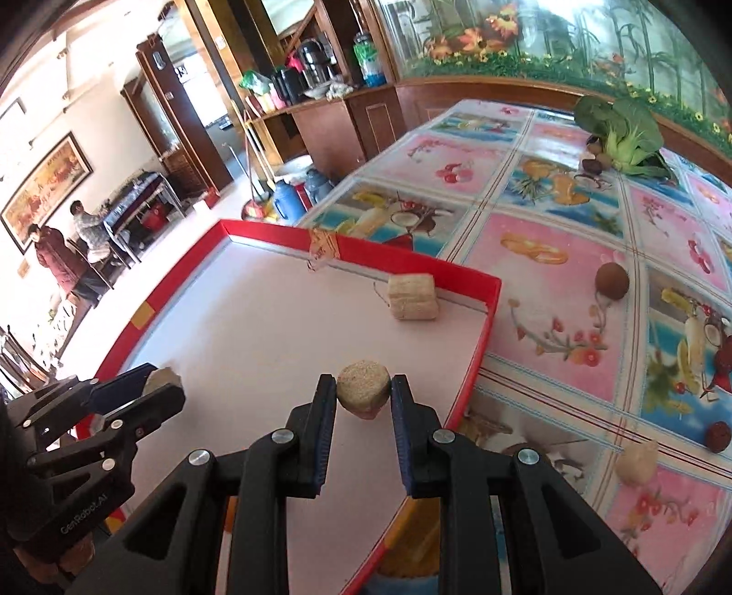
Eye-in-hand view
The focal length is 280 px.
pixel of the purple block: Not in frame.
